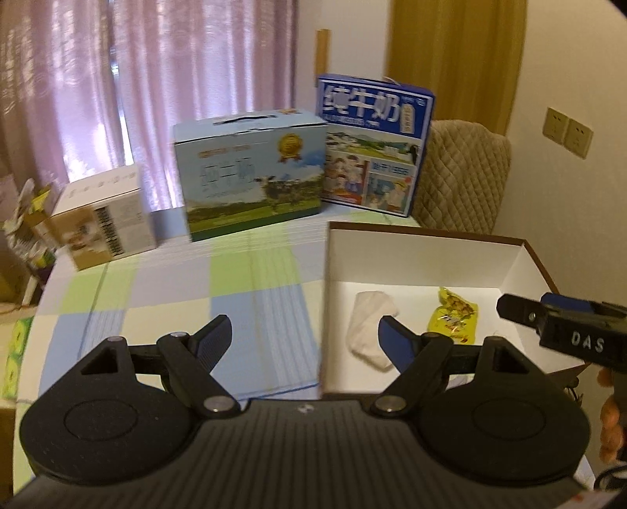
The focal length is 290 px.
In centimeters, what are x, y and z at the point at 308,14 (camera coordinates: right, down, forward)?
(1.0, -94.6, 90.0)

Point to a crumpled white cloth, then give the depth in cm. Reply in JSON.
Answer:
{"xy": [370, 327], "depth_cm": 34.2}

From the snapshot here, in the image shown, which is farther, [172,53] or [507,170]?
[172,53]

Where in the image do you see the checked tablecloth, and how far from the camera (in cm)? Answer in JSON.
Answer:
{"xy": [176, 282], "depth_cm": 45.7}

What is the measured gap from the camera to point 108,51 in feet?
2.819

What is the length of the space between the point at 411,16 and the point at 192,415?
0.748 metres

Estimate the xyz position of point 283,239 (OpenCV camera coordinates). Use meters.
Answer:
(-0.043, -0.019, 0.558)

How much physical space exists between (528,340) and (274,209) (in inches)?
20.60

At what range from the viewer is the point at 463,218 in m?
0.818

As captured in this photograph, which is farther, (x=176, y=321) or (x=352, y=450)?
(x=176, y=321)

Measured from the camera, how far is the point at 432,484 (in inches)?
1.38

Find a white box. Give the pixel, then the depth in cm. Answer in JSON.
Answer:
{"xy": [105, 219], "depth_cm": 42.7}

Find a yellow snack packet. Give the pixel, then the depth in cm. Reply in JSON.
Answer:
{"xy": [454, 317], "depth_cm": 39.8}

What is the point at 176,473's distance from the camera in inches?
1.45

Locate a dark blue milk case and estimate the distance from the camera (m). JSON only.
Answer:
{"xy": [372, 144], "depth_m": 0.549}

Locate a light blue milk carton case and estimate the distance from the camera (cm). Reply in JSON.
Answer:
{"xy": [250, 172], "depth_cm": 49.8}

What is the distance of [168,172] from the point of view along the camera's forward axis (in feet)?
4.452

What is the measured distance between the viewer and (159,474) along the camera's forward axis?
0.035 m

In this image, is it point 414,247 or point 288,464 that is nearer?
point 288,464

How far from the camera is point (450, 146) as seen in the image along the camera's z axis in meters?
0.667

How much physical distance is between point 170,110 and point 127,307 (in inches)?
44.80

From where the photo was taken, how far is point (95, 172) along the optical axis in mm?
1195

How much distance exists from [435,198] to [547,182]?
0.391 metres
